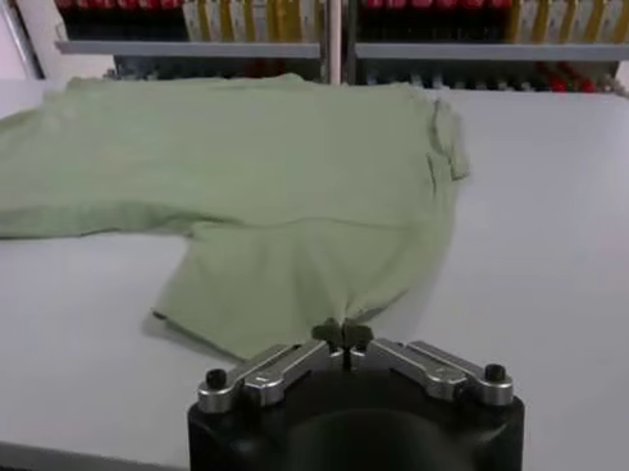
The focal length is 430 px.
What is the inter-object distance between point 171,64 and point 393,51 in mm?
853

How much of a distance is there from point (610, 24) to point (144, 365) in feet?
4.67

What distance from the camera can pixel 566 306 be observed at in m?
0.27

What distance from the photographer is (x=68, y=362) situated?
0.808 ft

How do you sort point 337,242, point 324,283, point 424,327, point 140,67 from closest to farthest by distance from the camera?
point 424,327 → point 324,283 → point 337,242 → point 140,67

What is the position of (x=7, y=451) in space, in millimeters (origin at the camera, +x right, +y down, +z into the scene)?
(-149, 105, 210)

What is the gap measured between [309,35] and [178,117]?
845 mm

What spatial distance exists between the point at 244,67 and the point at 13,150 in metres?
1.17

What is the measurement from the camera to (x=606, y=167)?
16.33 inches

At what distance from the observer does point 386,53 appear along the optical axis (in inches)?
48.83

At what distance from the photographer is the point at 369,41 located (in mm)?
1237

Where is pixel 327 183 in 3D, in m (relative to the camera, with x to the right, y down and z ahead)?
(0.013, -0.049, 0.401)

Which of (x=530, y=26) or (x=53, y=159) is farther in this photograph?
(x=530, y=26)

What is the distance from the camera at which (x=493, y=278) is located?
28.9cm

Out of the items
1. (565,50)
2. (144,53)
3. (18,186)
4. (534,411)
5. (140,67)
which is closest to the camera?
(534,411)

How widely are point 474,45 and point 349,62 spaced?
0.36 m

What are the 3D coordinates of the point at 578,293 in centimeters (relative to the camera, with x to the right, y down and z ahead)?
(17.5, 3.9, 27.3)

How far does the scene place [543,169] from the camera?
41.4 cm

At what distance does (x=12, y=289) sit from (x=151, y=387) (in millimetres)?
147

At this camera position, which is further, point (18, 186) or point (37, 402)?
point (18, 186)

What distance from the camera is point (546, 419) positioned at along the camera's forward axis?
20.4 cm

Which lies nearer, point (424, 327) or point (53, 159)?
point (424, 327)

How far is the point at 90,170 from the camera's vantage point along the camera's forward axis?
0.44m
